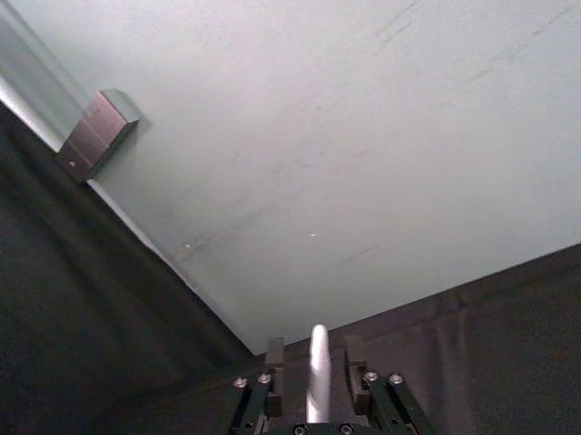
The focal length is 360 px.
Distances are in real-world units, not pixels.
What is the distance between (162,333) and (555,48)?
999 millimetres

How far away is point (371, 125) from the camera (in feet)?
2.10

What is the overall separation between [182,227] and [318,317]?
16.35 inches

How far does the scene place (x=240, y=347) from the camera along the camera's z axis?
101.6 centimetres

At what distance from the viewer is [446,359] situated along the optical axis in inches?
13.10

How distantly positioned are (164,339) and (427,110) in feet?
2.71

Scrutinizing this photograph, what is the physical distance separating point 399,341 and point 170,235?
0.69 m

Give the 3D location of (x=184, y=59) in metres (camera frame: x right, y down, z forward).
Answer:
(-0.202, -0.304, 0.681)

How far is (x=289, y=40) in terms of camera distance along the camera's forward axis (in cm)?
60.9

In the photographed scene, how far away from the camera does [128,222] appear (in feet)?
3.04

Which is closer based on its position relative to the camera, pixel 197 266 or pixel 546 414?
pixel 546 414

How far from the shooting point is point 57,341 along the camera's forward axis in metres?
0.79

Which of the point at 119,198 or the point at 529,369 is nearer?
the point at 529,369

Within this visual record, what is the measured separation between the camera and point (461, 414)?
28.6cm

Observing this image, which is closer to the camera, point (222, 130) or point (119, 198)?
point (222, 130)

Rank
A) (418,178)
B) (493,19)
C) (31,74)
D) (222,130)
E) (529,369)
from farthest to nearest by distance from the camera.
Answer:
(31,74), (222,130), (418,178), (493,19), (529,369)

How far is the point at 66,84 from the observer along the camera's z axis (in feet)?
2.58

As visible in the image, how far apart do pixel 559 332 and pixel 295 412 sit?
295mm

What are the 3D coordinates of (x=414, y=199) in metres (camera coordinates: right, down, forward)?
(0.240, -0.035, 0.689)

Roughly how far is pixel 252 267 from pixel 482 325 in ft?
2.07

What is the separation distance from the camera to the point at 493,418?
269mm

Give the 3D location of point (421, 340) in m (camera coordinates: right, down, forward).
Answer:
(0.137, 0.128, 0.371)

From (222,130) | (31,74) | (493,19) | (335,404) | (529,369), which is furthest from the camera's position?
(31,74)
